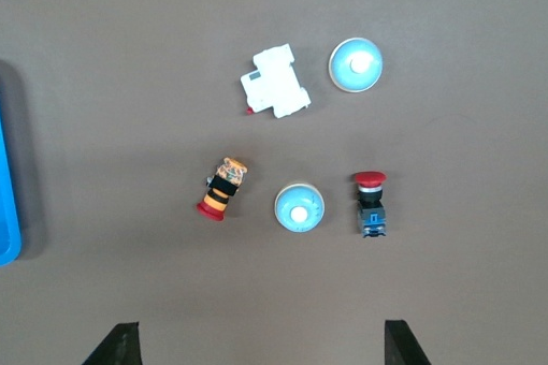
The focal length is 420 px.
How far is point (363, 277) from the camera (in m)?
0.568
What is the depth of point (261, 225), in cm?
55.4
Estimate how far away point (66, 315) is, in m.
0.584
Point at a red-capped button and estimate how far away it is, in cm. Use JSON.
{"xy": [371, 178], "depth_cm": 50.8}
